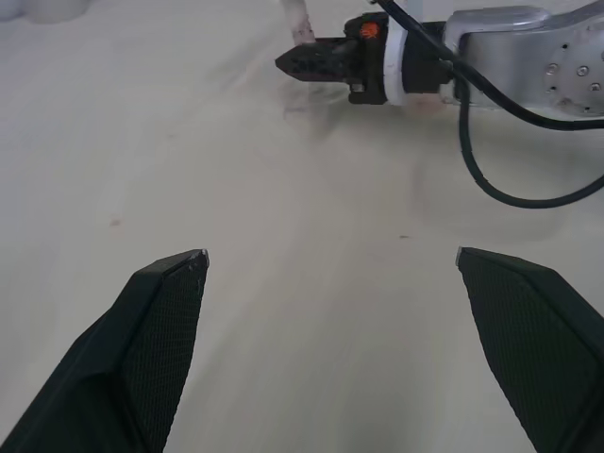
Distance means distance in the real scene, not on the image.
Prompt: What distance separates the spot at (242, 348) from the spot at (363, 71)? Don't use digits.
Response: Eight inches

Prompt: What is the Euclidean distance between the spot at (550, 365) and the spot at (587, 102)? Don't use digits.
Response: Eight inches

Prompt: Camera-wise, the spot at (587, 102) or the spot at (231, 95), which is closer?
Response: The spot at (587, 102)

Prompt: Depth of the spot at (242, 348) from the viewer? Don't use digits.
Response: Eight inches

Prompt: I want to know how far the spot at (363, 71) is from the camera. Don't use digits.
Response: Eleven inches

